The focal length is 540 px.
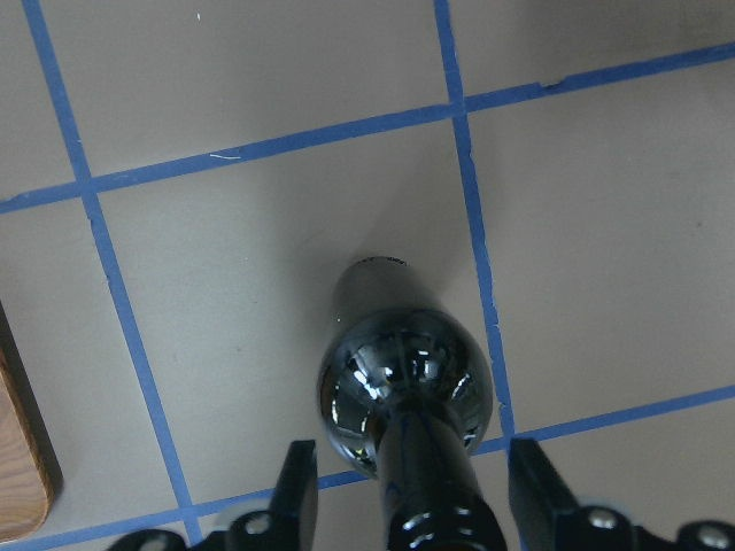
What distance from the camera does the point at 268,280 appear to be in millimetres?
354

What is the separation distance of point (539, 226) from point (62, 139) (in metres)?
0.306

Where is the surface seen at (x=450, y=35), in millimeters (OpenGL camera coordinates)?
(45, 147, -328)

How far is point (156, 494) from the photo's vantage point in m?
0.382

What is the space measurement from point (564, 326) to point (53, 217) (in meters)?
0.343

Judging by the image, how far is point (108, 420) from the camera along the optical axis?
368 mm

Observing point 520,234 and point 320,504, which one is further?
point 320,504

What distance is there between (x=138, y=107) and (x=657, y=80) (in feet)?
1.065

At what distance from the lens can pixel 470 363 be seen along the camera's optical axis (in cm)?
20.5

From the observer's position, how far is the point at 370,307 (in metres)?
0.228

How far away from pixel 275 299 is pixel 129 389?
118 millimetres

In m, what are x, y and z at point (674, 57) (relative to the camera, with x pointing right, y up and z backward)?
(0.189, 0.138, -0.339)

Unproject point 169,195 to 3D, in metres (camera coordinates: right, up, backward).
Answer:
(-0.130, 0.050, -0.339)

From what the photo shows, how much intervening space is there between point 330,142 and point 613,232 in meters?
0.197

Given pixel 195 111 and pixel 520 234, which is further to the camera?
pixel 520 234

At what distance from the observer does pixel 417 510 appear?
0.417ft

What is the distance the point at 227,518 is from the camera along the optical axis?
390 mm

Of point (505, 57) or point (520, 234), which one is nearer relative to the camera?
point (505, 57)

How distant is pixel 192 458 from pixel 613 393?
30.3cm

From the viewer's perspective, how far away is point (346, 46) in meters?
0.326

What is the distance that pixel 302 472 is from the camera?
0.442ft
